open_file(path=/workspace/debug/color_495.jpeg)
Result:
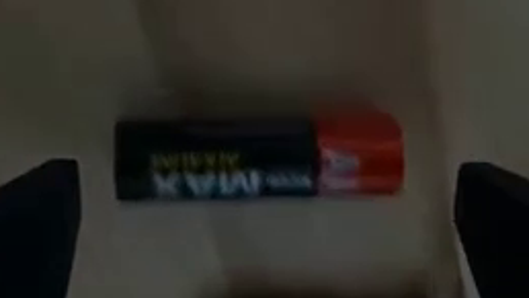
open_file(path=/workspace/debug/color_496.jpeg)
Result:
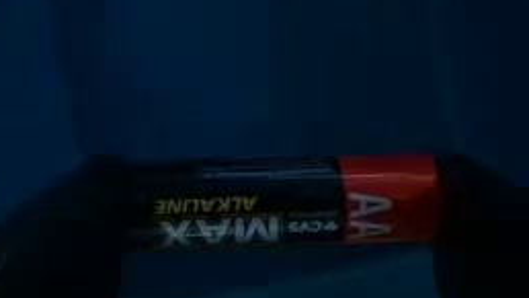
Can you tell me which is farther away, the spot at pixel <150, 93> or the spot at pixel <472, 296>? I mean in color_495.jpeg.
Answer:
The spot at pixel <472, 296>.
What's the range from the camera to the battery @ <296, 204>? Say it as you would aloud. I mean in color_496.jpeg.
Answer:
Ten centimetres.
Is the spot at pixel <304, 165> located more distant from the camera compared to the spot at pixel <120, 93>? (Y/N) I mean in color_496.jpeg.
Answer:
N.
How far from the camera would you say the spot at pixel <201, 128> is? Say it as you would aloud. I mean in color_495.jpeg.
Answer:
Eleven centimetres.
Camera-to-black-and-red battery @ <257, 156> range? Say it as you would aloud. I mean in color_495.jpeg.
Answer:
Eleven centimetres.
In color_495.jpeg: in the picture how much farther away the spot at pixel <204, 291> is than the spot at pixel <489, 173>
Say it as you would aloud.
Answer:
Four centimetres.
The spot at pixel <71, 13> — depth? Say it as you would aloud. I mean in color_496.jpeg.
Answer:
Seventeen centimetres.
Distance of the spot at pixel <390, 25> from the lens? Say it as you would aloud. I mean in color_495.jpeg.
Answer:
Twelve centimetres.
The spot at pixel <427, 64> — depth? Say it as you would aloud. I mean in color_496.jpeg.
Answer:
Nineteen centimetres.
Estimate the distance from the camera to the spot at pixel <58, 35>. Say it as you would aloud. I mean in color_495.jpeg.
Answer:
Eleven centimetres.
